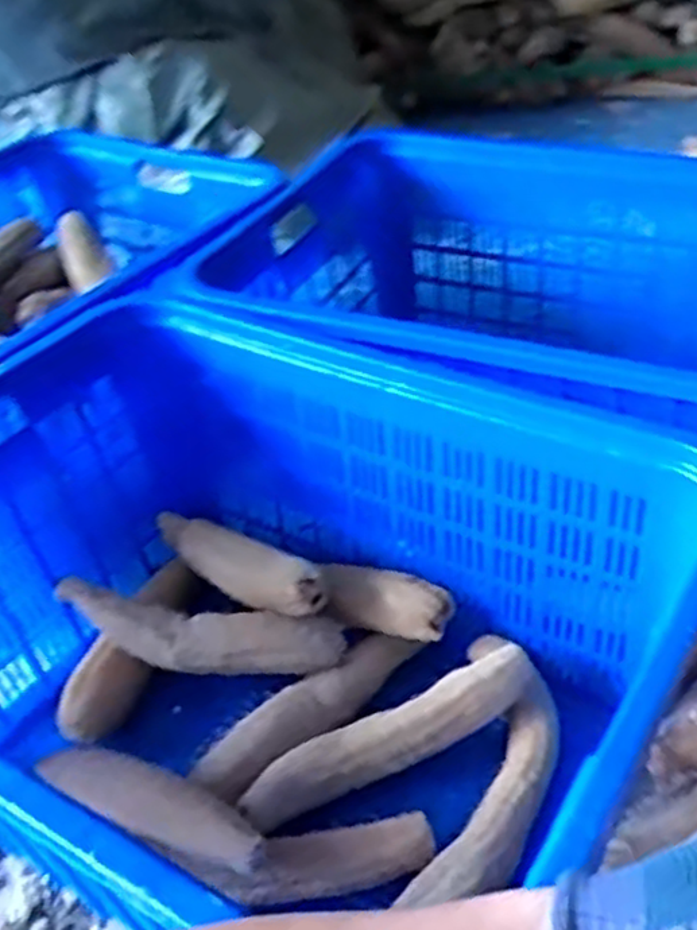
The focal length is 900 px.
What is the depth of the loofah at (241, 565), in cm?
115.3
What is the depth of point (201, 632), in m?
1.064
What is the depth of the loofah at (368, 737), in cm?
99.8
